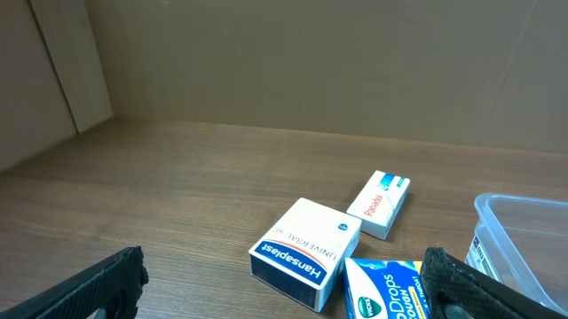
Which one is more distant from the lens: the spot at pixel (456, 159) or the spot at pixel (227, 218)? spot at pixel (456, 159)
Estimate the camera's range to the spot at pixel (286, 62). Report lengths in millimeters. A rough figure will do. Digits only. 560
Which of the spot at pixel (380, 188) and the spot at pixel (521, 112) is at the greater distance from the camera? spot at pixel (521, 112)
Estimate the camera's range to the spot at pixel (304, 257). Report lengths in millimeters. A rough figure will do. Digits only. 273
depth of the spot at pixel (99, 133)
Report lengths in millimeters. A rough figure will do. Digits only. 604
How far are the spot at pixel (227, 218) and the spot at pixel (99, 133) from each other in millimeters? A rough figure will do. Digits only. 412
